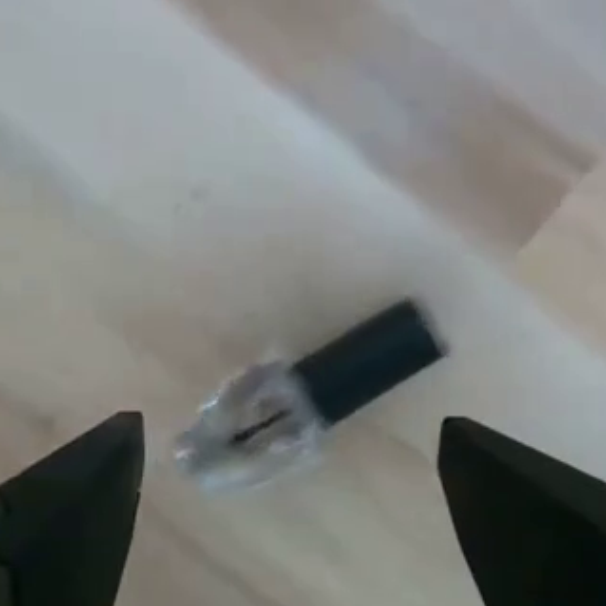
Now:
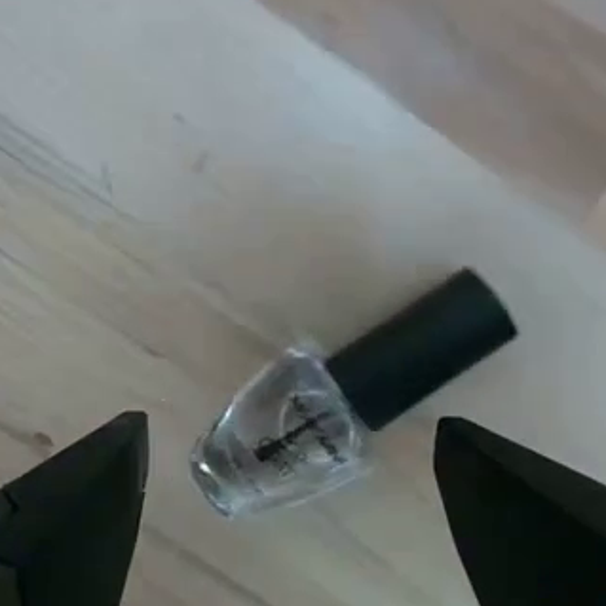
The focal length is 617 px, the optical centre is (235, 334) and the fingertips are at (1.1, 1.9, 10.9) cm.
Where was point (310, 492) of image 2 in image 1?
[272, 475]
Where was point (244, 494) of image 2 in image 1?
[215, 477]
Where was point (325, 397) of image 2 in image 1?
[289, 397]
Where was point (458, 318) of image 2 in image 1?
[398, 338]
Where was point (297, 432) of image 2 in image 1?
[262, 425]
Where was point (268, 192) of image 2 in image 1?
[251, 223]
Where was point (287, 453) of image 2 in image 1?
[254, 443]
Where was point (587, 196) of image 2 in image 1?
[513, 244]
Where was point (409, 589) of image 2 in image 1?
[356, 563]
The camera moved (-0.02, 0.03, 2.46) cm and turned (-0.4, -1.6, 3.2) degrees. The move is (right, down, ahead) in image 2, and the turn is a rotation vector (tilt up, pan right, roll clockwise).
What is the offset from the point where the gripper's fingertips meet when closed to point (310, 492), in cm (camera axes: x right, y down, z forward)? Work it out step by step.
Same point in image 1: (272, 475)
Lens distortion: small
With the camera's turn undone = (272, 475) rotated by (0.4, 1.6, -3.2) degrees = (297, 468)
Parallax in y = 468 - 492 = -24 px
Pixels from centre = 468 - 334 = 134 px
Depth = (focal length * move down - pixels from centre * move ahead) / parallax = (617 * 0.03 - 134 * 2.46) / (-24) = (18.51 - 329.64) / (-24) = -311.13 / (-24) = 13.0 cm
Right of the camera = (x - centre x) * depth / focal length = (310 - 235) * 13.0 / 617 = 1.6 cm
Down from the camera = (y - centre y) * depth / focal length = (492 - 334) * 13.0 / 617 = 3.3 cm
From the fingertips = (right, down, depth) - fingertips = (1.6, 3.3, 13.0) - (1.1, 1.9, 10.9) = (0.5, 1.4, 2.1) cm
Between the fingers? no
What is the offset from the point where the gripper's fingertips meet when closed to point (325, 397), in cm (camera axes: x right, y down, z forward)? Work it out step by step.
Same point in image 1: (289, 397)
Lens distortion: small, but there's too little parallax to triangulate reliably
Estimated depth ~ 12.0 cm
Right of the camera = (x - centre x) * depth / focal length = (325 - 235) * 12.0 / 617 = 1.8 cm
Down from the camera = (y - centre y) * depth / focal length = (397 - 334) * 12.0 / 617 = 1.2 cm
From the fingertips = (right, down, depth) - fingertips = (1.8, 1.2, 12.0) - (1.1, 1.9, 10.9) = (0.7, -0.7, 1.1) cm
Between the fingers? maybe
